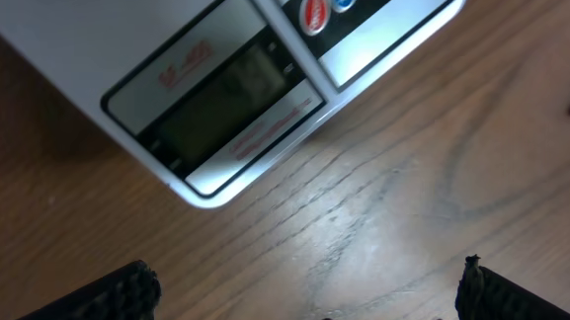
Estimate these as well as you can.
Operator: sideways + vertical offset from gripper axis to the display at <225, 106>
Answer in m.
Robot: Left 0.033 m, up 0.039 m
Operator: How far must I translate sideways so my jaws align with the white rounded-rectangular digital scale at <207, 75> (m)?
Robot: Left 0.038 m
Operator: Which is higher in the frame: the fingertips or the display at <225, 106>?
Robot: The display at <225, 106>
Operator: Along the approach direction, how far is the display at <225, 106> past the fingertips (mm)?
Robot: ~55 mm
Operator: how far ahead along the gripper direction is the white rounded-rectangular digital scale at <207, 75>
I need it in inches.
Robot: ~2.1 in
